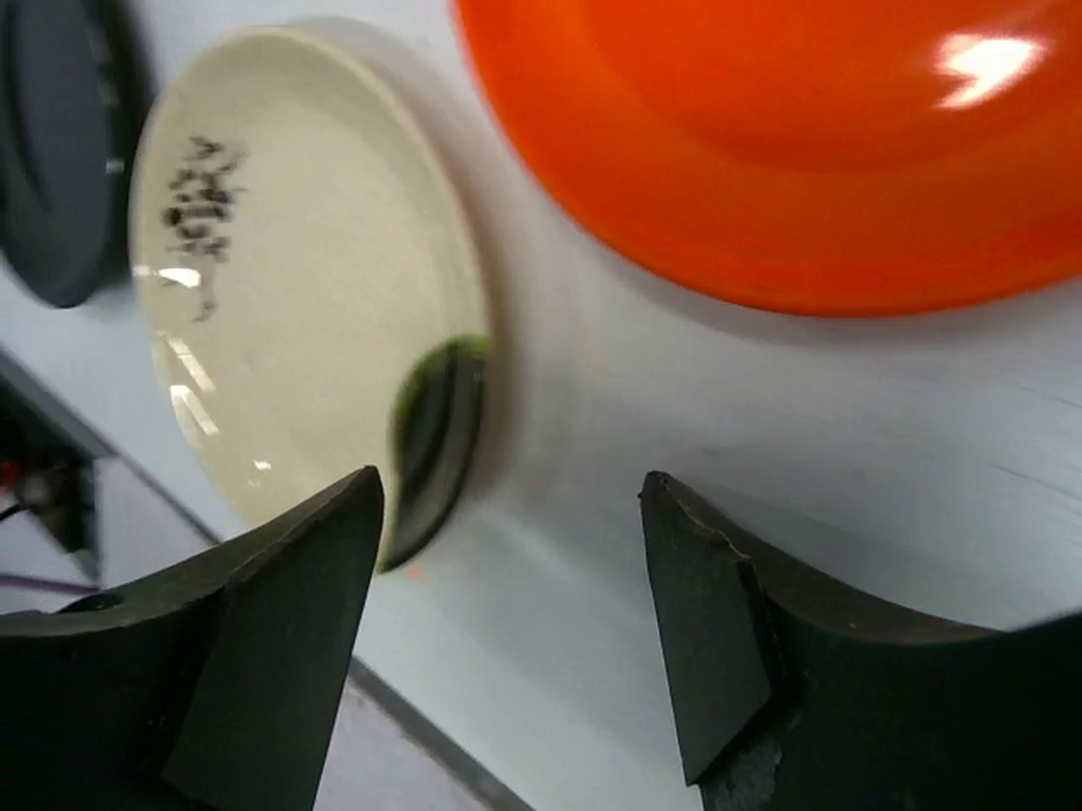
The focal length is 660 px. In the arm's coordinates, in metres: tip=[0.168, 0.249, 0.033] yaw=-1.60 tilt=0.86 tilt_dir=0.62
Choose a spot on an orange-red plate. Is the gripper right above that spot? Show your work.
Orange-red plate: at (824, 156)
Going straight down, the gripper lands at: (556, 469)
Gap right in the picture ≈ 0.058 m
Gap up in the picture ≈ 0.068 m
Picture right, in the arm's axes = (cos(yaw), sin(yaw)) = (cos(-1.60), sin(-1.60)) = (-0.029, -1.000)
Picture up, in the arm's axes = (-sin(yaw), cos(yaw)) = (1.000, -0.029)
Move = gap right × picture right + gap up × picture up = 0.058 × (-0.029, -1.000) + 0.068 × (1.000, -0.029) = (0.066, -0.060) m
Goal = tip + move = (0.168, 0.249) + (0.066, -0.060) = (0.234, 0.189) m
Distance to move = √(0.066² + (-0.060)²) = 0.089 m
Lined up (within 0.02 m)? 0.089 ≥ 0.02, so no
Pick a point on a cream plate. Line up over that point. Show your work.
Cream plate: at (306, 257)
Going straight down, the gripper lands at: (556, 469)
Gap right in the picture ≈ -0.087 m
Gap up in the picture ≈ 0.050 m
Picture right, in the arm's axes = (cos(yaw), sin(yaw)) = (cos(-1.60), sin(-1.60)) = (-0.029, -1.000)
Picture up, in the arm's axes = (-sin(yaw), cos(yaw)) = (1.000, -0.029)
Move = gap right × picture right + gap up × picture up = -0.087 × (-0.029, -1.000) + 0.050 × (1.000, -0.029) = (0.053, 0.086) m
Goal = tip + move = (0.168, 0.249) + (0.053, 0.086) = (0.221, 0.335) m
Distance to move = √(0.053² + 0.086²) = 0.101 m
Lined up already (within 0.02 m)? 0.101 ≥ 0.02, so no
